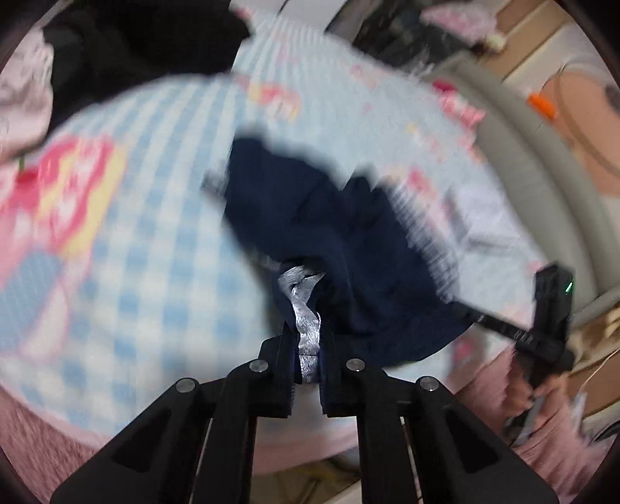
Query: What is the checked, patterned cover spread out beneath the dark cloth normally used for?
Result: It is normally used to cover a bed.
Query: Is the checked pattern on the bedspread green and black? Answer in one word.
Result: No
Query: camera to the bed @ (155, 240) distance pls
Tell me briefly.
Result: The bed @ (155, 240) sits about 6 inches away.
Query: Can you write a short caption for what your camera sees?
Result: A gripper holds part of a dark navy cloth over a blue-and-white checked bedspread.
